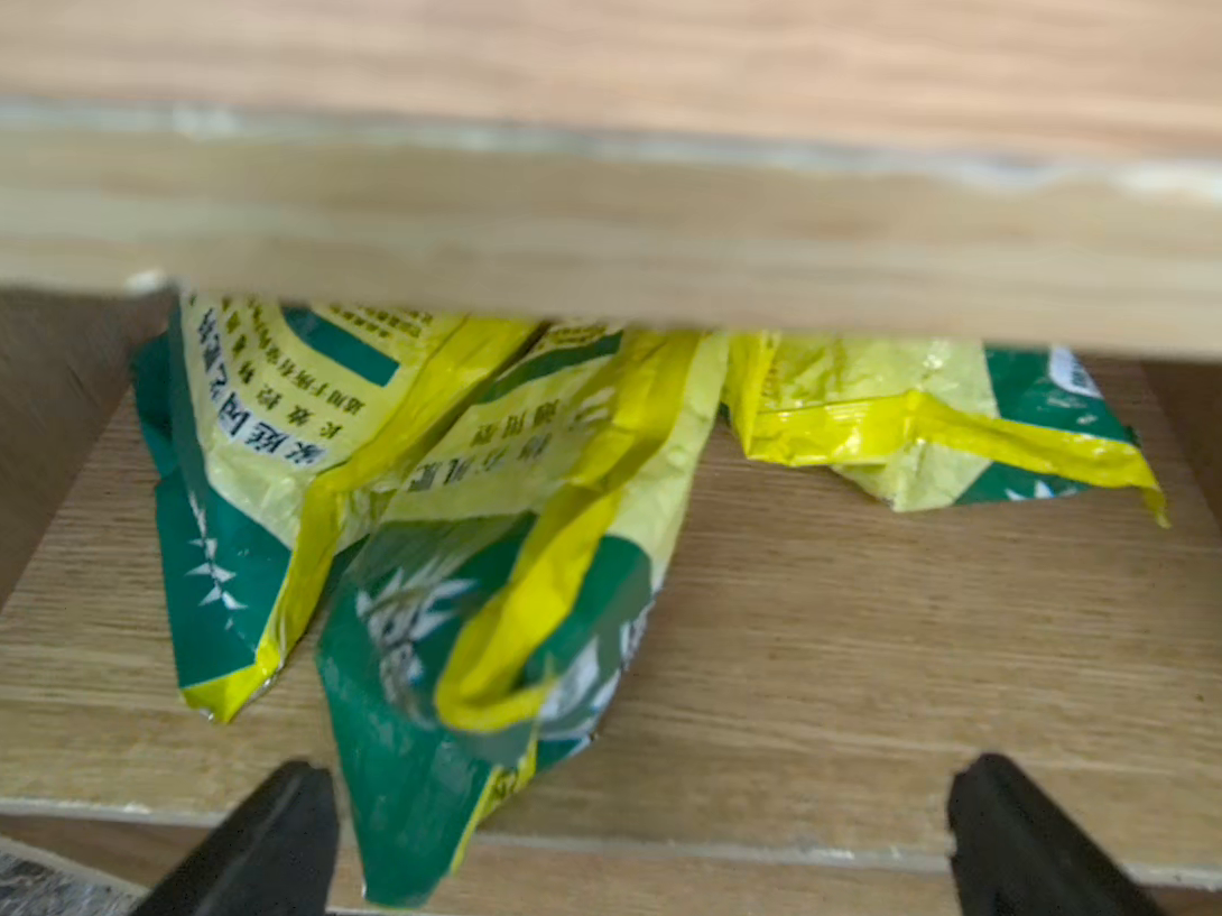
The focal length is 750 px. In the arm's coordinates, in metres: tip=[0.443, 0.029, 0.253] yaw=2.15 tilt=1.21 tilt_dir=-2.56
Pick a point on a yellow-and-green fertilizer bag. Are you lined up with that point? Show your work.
Yellow-and-green fertilizer bag: pixel (494, 572)
Going straight down, the gripper lands at: (635, 806)
Offset right in the picture ≈ -0.017 m
Offset up in the picture ≈ 0.020 m
Picture right, in the arm's axes = (cos(yaw), sin(yaw)) = (cos(2.15), sin(2.15)) = (-0.547, 0.837)
Picture up, in the arm's axes = (-sin(yaw), cos(yaw)) = (-0.837, -0.547)
Move = offset right × picture right + offset up × picture up = -0.017 × (-0.547, 0.837) + 0.020 × (-0.837, -0.547) = (-0.007, -0.025) m
New position = tip + move = (0.443, 0.029) + (-0.007, -0.025) = (0.436, 0.004) m
Distance to move = √((-0.007)² + (-0.025)²) = 0.026 m
Lined up (within 0.02 m)? 0.026 ≥ 0.02, so no
